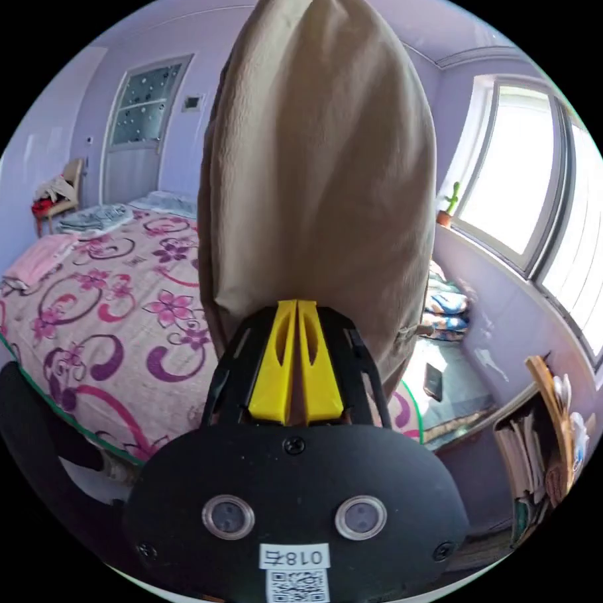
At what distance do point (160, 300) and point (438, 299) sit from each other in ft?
3.190

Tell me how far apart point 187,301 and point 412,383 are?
0.702 m

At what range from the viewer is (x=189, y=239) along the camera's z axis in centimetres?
72.4

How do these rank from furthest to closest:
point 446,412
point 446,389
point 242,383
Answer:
point 446,389
point 446,412
point 242,383

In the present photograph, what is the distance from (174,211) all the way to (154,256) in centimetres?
61.9

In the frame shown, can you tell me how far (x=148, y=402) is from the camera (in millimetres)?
235

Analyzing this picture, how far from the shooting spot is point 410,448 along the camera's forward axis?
4.1 cm

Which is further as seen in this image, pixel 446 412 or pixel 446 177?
pixel 446 177

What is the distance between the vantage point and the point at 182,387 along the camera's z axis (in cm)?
28.7

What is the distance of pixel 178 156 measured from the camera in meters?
1.101

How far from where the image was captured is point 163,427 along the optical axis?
21.8 centimetres

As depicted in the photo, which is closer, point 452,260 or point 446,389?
point 446,389

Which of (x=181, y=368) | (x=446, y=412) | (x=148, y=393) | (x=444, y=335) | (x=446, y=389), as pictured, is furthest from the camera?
(x=444, y=335)

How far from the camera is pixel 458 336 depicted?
69.7 centimetres

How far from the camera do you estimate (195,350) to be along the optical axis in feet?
1.196

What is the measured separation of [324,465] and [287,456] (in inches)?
0.42

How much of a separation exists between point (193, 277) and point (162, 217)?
67.0 cm

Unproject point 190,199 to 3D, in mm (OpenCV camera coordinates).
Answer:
(-893, -821, 1222)

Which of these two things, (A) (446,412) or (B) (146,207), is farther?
(B) (146,207)

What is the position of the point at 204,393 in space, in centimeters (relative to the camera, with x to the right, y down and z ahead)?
(-18.0, 17.0, 29.6)

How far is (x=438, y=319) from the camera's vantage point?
0.641 metres

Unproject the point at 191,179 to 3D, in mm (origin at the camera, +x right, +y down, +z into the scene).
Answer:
(-950, -1051, 1248)

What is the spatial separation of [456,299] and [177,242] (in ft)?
4.064
